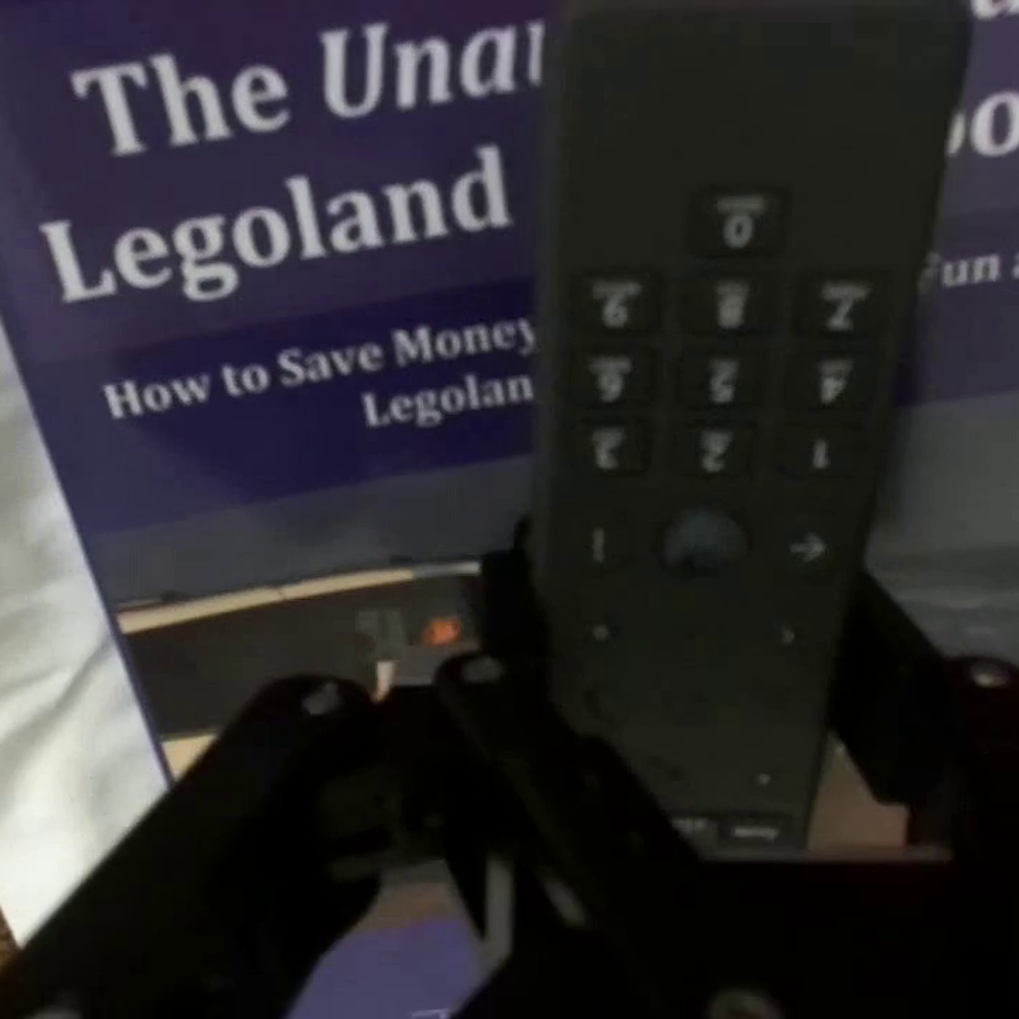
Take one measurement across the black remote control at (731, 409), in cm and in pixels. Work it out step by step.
Real size ≈ 4.6 cm
Edge pixels: (537, 376), (895, 437)
Size in pixels = √((895 - 537)² + (437 - 376)²) = 363 px
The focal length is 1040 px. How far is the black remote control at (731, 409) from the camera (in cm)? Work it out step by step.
Distance = focal length · real size / size in pixels = 1040 · 4.6 / 363 = 13.2 cm
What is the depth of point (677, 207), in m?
0.119
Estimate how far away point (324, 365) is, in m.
0.149
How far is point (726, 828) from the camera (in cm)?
16.2
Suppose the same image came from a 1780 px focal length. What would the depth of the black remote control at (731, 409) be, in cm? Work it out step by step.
Distance = focal length · real size / size in pixels = 1780 · 4.6 / 363 = 22.6 cm
